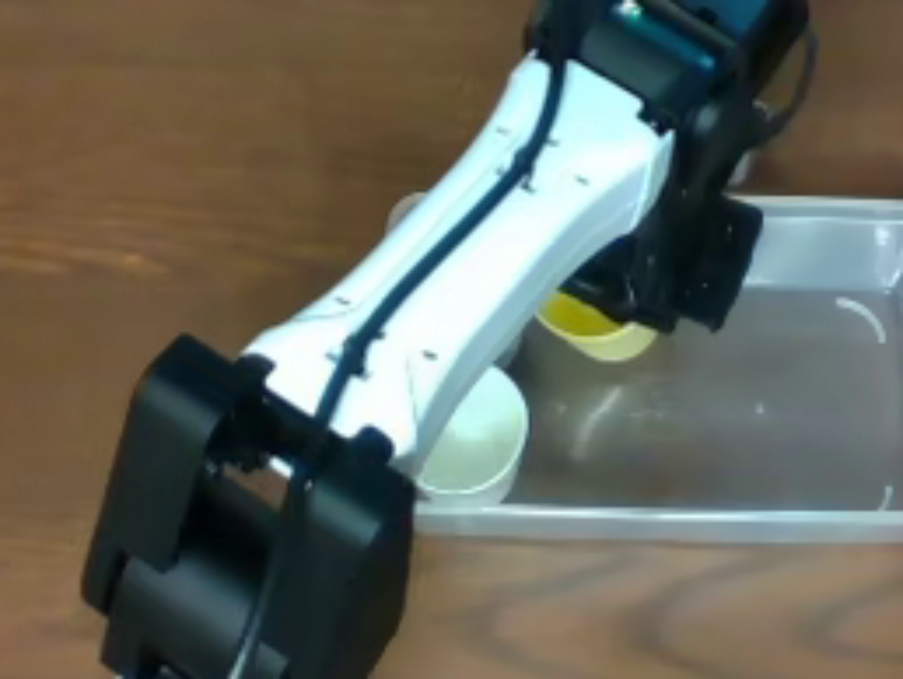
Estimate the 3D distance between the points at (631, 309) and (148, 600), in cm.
32.5
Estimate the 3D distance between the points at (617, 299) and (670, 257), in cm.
4.7
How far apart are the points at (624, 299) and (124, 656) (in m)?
0.317
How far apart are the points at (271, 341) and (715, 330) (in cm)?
29.9
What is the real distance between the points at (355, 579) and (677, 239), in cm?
29.3
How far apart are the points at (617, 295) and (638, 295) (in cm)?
1.1
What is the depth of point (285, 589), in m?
0.489
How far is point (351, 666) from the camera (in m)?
0.519
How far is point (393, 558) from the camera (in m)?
0.492
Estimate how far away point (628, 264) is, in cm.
73.3
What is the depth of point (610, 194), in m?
0.566
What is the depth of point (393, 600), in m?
0.521
